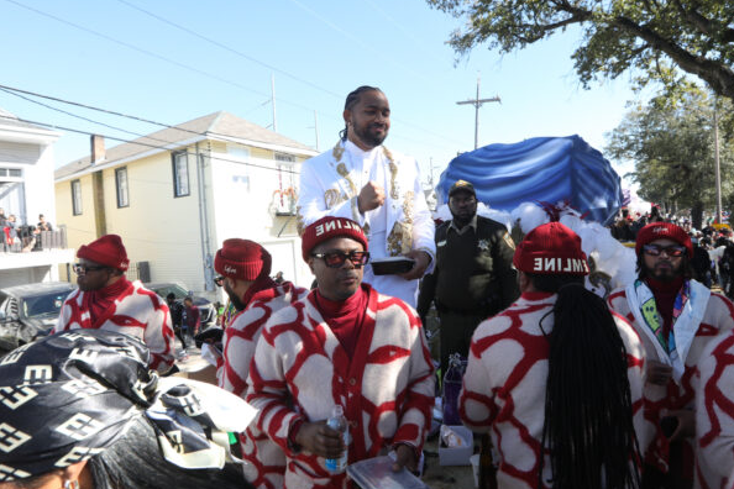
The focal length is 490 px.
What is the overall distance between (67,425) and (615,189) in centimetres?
652

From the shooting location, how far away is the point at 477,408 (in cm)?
216

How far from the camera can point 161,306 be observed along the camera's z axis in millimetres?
3786

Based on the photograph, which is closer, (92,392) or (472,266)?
(92,392)

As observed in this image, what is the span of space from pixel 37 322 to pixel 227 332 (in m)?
12.5

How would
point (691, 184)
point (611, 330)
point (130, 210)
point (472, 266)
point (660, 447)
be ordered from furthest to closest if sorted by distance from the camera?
point (691, 184) > point (130, 210) > point (472, 266) > point (660, 447) > point (611, 330)

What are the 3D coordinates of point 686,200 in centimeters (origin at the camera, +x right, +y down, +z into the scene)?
(2008, -277, 3012)

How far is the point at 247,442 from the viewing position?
2666mm

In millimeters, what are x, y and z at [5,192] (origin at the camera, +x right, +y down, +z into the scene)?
(-12169, -1805, 17005)

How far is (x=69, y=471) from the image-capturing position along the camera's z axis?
1.14 meters

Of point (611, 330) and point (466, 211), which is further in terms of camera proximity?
point (466, 211)

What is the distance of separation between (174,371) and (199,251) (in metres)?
17.4

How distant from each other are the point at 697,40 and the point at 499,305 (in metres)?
5.56

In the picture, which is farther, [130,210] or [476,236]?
[130,210]

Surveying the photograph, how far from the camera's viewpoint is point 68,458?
1.11 m

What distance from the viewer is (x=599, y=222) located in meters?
6.04

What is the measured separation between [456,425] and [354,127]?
7.82ft

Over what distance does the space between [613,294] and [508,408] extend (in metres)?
1.51

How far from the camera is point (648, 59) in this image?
28.1 ft

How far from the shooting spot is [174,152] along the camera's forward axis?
2133 cm

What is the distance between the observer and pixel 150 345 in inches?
146

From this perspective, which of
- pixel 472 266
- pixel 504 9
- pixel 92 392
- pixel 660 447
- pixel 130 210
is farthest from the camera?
pixel 130 210

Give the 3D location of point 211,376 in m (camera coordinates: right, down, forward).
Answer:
(-1.22, 1.03, 4.01)
